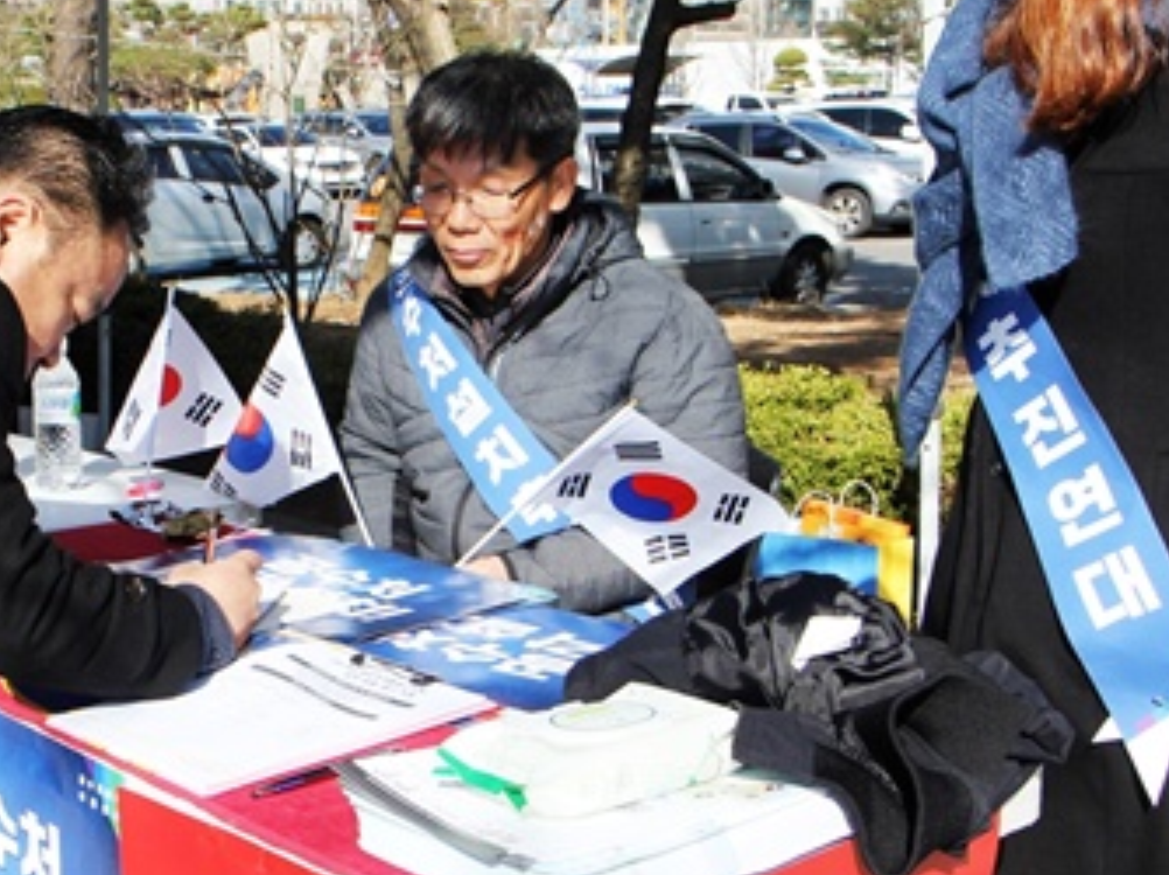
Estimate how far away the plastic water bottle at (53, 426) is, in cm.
352.5
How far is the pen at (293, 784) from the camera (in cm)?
183.8
